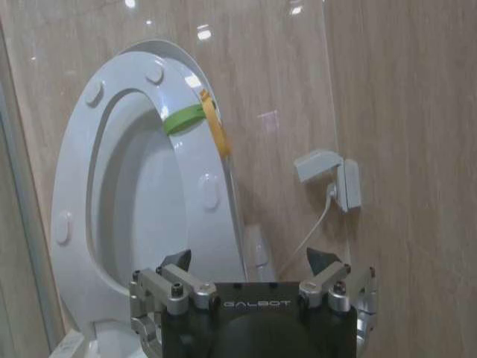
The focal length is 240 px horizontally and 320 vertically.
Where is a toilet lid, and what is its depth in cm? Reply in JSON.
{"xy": [141, 193], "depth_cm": 55.8}
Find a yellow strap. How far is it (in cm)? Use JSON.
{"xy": [219, 134], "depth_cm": 44.4}
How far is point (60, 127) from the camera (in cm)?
86.3
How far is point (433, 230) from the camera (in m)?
0.378
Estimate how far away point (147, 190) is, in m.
0.556
